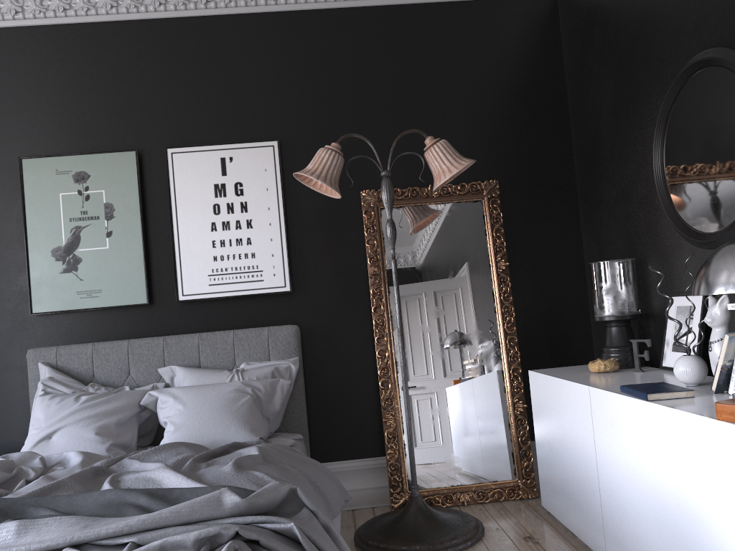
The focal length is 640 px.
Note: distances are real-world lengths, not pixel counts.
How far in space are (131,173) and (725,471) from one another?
152 inches

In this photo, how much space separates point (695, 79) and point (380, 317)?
2.32 meters

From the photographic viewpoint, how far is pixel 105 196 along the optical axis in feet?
14.2

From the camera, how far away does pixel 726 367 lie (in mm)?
2472

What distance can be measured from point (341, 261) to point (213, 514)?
2592 mm

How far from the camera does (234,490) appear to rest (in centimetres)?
234

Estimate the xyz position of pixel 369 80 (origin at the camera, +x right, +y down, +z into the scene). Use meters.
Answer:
(0.01, -1.48, 4.54)

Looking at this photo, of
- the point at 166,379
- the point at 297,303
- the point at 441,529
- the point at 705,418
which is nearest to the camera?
the point at 705,418

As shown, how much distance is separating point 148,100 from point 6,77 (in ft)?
3.19

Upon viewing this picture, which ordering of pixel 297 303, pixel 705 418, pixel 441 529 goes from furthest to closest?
pixel 297 303, pixel 441 529, pixel 705 418

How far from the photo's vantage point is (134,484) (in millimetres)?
2685

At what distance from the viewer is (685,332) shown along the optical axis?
3.25 meters

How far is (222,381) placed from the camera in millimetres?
4012

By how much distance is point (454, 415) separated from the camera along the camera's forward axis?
4305mm

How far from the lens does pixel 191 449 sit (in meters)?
3.28

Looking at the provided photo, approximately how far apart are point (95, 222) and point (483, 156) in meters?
2.74

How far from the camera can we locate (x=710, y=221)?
9.90 ft

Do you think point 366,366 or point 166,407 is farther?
point 366,366

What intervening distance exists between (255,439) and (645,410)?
81.4 inches

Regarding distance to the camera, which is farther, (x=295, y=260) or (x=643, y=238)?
(x=295, y=260)

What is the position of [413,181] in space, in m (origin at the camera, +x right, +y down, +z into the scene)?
(0.33, -0.76, 4.53)

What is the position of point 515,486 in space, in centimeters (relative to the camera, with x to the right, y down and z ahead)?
(99, 133, 426)

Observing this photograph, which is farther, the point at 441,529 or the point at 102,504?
the point at 441,529
